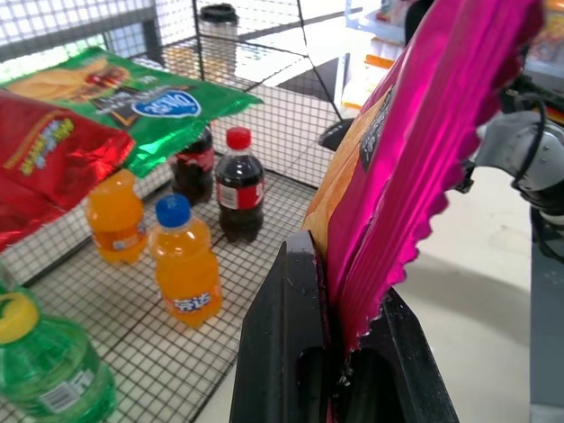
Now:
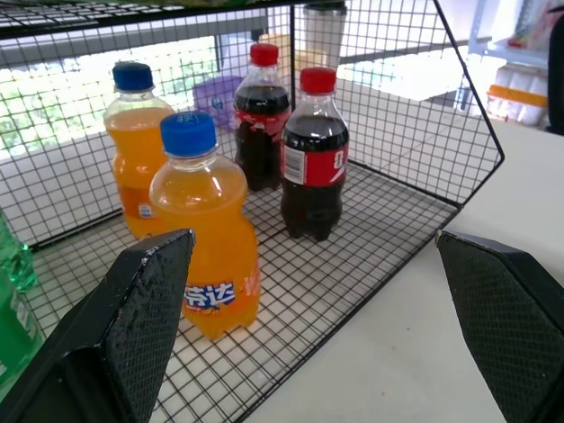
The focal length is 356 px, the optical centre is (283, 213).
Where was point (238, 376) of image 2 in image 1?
[219, 346]
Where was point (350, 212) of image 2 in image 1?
[268, 214]
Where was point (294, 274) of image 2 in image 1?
[238, 271]
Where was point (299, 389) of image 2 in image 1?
hidden
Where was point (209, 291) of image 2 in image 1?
[194, 300]
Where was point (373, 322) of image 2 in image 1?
hidden
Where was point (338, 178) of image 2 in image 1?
[260, 201]
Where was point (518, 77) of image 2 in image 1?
[387, 48]
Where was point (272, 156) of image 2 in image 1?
[203, 180]
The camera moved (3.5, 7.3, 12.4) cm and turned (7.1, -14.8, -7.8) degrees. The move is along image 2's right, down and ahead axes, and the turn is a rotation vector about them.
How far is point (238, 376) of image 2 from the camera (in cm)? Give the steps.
Match in image 1: (219, 346)
Lens distortion: small
With the camera's turn undone = (219, 346) rotated by (-7.1, 14.8, 7.8) degrees = (289, 392)
Disparity in x = 289 − 238 = 51 px
Pixels from centre = 289 − 283 = 6 px
Depth = (focal length × move right − pixels from centre × move ahead) ÷ disparity = (356 × 3.5 − 6 × 12.4) ÷ 51 = (1246 − 74.4) ÷ 51 = 1171.6 ÷ 51 = 23.0 cm
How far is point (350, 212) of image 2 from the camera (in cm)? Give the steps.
Match in image 1: (268, 214)
Lens distortion: small
With the camera's turn undone = (268, 214) rotated by (-7.1, 14.8, 7.8) degrees = (358, 263)
Disparity in y = 263 − 212 = 51 px
Pixels from centre = 263 − 213 = 50 px
Depth = (focal length × move down − pixels from centre × move ahead) ÷ disparity = (356 × 7.3 − 50 × 12.4) ÷ 51 = (2598.8 − 620) ÷ 51 = 1978.8 ÷ 51 = 38.8 cm
